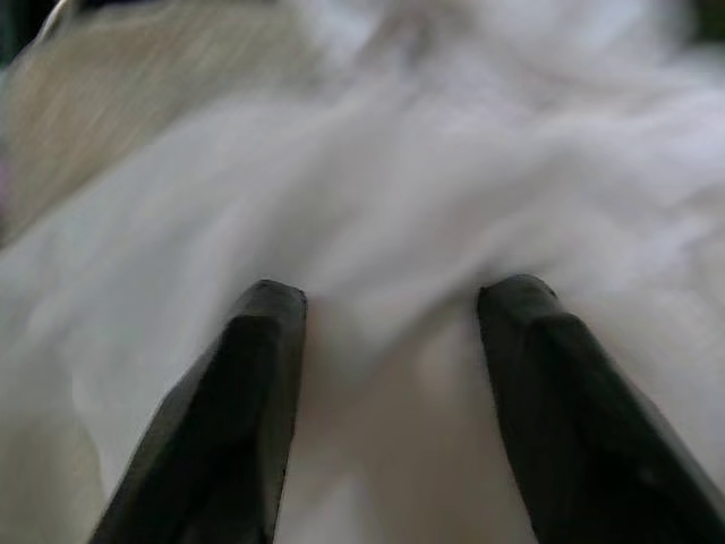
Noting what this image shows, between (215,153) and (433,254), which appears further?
(215,153)

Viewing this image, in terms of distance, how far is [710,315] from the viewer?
3.45 inches

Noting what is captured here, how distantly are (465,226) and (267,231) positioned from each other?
0.044m

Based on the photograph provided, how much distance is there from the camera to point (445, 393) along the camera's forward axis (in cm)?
9.3

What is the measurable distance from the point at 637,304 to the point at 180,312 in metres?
0.094

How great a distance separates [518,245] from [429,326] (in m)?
0.027

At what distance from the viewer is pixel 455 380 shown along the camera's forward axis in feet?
0.309

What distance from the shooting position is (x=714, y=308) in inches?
3.47

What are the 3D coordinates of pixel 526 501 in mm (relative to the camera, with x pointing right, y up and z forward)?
(29, -42, 80)

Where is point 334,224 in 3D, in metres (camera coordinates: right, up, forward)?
(-0.006, 0.009, 0.104)

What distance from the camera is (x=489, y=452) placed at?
3.65 inches

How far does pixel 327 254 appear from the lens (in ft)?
0.328

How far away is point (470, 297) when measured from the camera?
0.312ft

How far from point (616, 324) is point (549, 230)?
24mm

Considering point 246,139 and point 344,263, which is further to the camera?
point 246,139

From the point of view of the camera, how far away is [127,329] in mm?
106

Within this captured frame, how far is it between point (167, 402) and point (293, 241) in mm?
45

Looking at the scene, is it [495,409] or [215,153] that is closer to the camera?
[495,409]

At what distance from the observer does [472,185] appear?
109mm

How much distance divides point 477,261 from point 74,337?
0.098 m

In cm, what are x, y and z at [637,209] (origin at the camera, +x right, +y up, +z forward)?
(6.3, 1.3, 10.3)
